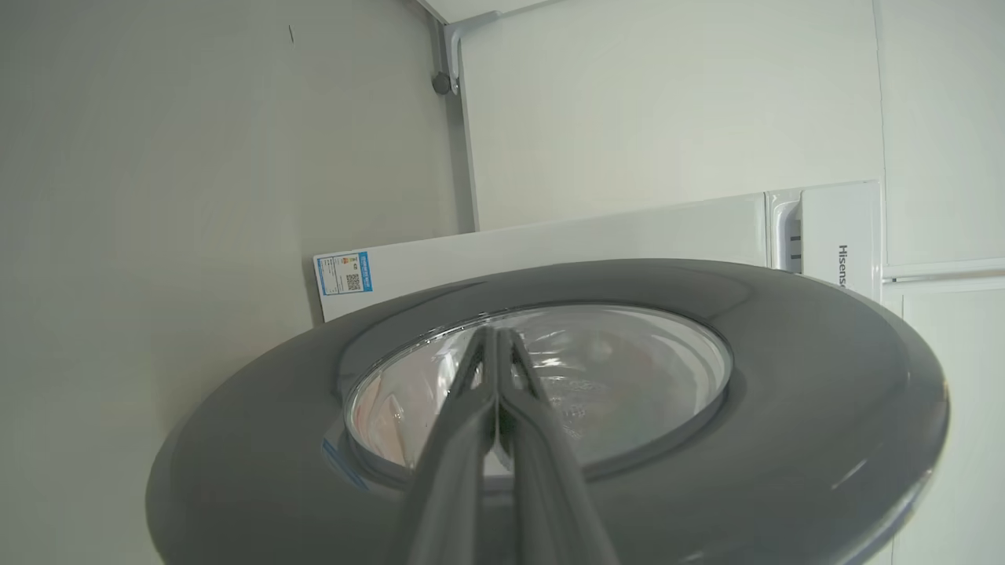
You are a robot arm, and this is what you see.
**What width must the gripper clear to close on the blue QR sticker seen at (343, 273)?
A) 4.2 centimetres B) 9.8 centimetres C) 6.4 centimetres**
C

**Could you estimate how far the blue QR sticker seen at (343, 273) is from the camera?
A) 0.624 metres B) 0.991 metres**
A

